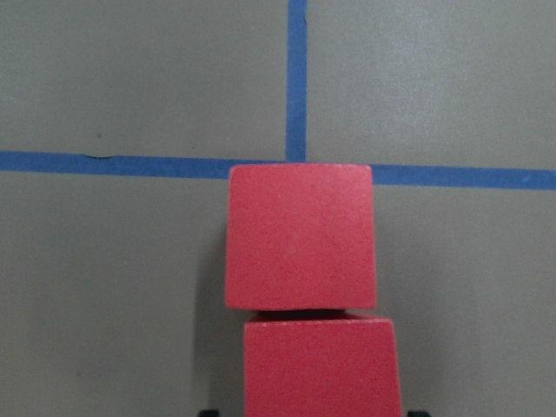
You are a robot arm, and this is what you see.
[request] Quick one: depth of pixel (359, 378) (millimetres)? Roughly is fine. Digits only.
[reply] 123
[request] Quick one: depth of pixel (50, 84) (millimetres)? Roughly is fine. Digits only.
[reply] 203
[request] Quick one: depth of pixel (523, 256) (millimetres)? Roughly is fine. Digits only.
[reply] 183
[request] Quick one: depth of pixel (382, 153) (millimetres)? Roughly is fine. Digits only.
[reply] 193
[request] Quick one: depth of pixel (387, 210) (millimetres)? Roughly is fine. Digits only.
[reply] 188
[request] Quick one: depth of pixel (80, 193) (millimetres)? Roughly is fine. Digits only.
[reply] 192
